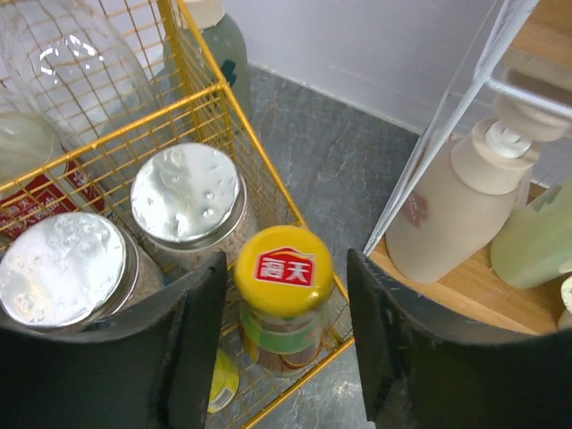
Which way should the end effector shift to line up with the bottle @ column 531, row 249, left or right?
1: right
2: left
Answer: 1: right
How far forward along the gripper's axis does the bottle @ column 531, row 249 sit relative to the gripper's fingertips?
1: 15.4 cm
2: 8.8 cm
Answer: 2: 8.8 cm
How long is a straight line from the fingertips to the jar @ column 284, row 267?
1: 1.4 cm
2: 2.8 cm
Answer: 2: 2.8 cm
